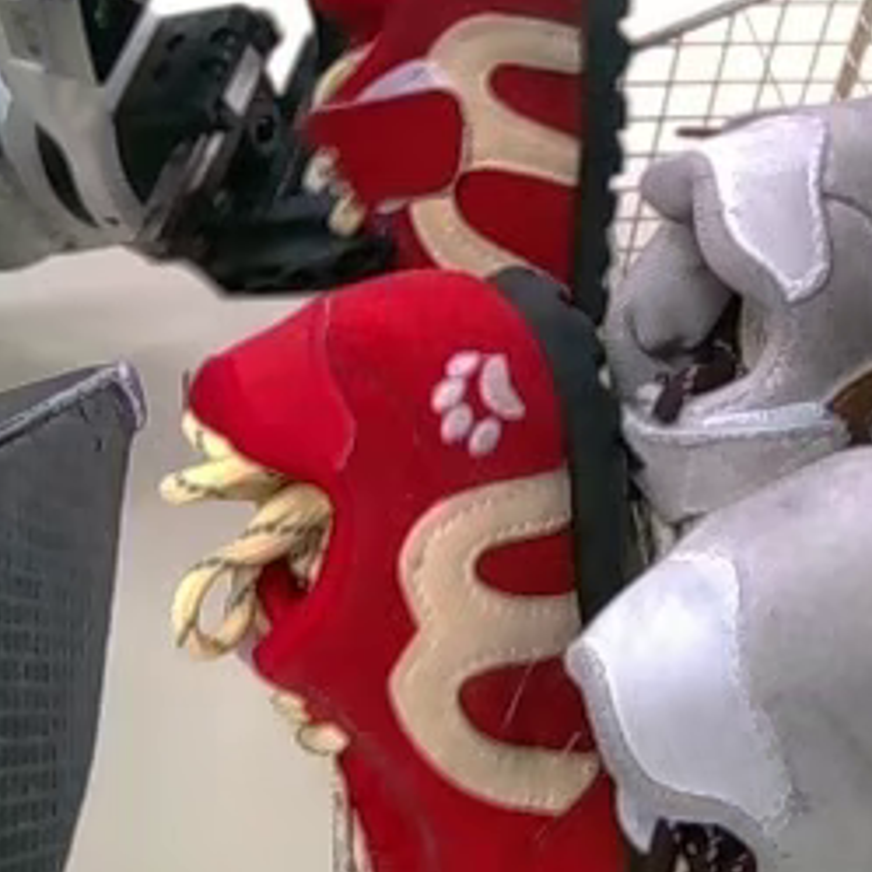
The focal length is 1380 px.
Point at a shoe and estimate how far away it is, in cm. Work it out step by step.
Position in the image: (464, 120)
Endpoints: (316, 86), (620, 106)
Apparent span = √((620 - 316)² + (106 - 86)²) = 305 px
Actual span ≈ 6.4 cm
Distance = focal length × actual span / apparent span = 1380 × 6.4 / 305 = 29.0 cm
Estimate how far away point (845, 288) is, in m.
0.225
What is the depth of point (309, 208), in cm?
35.7
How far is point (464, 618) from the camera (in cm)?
22.8
